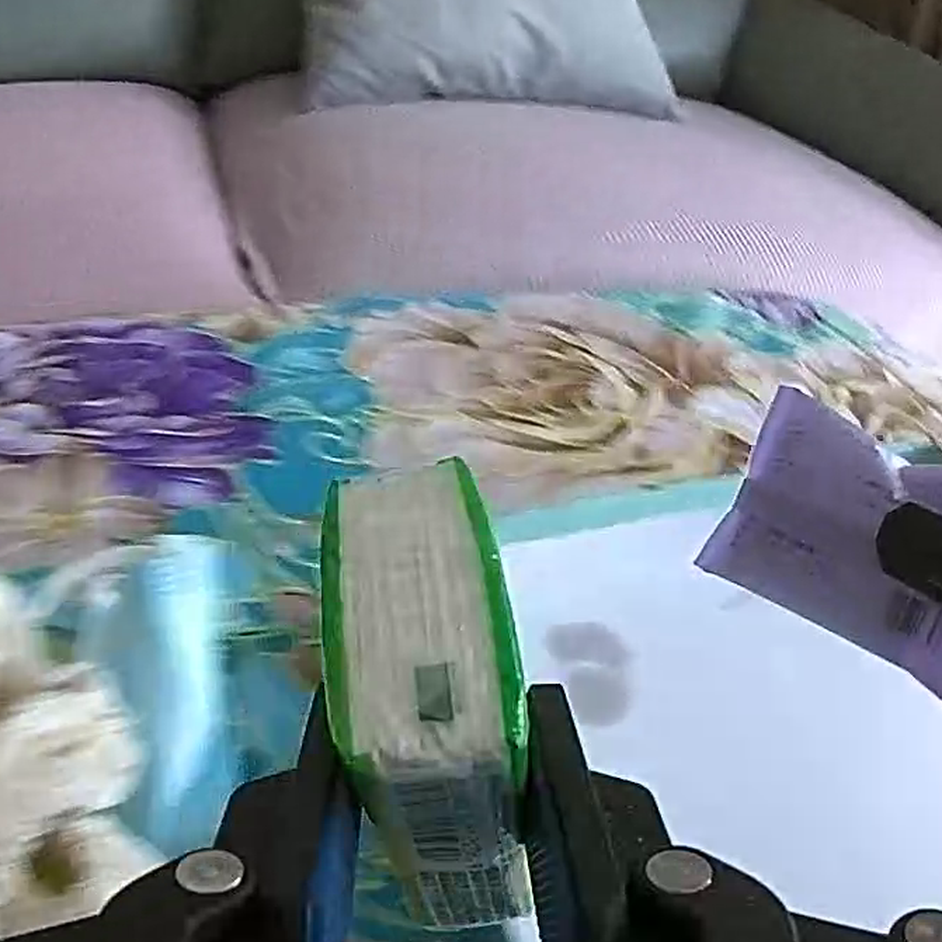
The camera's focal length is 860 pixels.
A tool is carried from the purple packet at column 843, row 565 straight over to the green tissue pack. Does it head right or left in the picture?
Left
If a visual-servo error is the green tissue pack's pixel position minus the purple packet at column 843, row 565's, does the x part of that error point right or left?
Left
Of the statements the green tissue pack is nearer or the purple packet at column 843, row 565 is nearer, regarding closeness to the lens, which one is an error?
The purple packet is nearer
